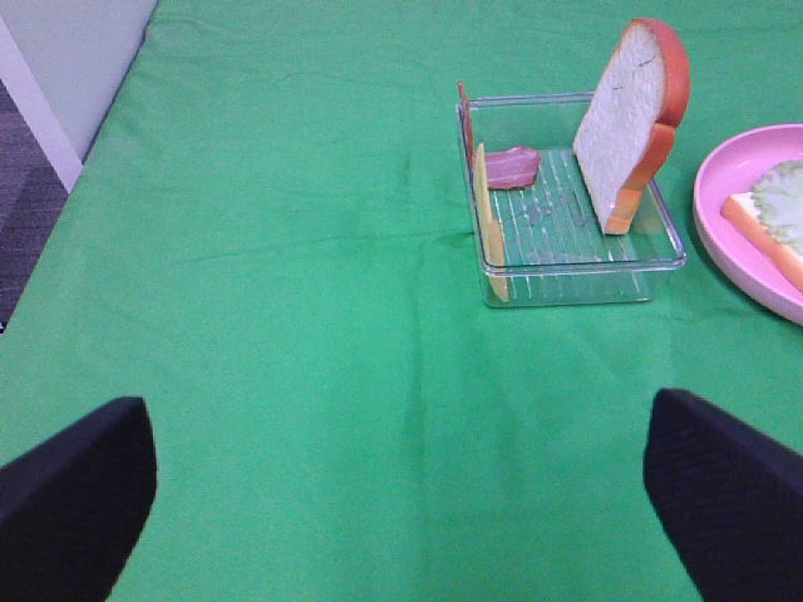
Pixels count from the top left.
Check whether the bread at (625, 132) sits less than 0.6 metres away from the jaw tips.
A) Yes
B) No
A
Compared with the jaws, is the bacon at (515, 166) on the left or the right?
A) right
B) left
A
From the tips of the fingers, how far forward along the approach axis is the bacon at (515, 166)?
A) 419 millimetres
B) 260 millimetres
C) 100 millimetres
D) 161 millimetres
A
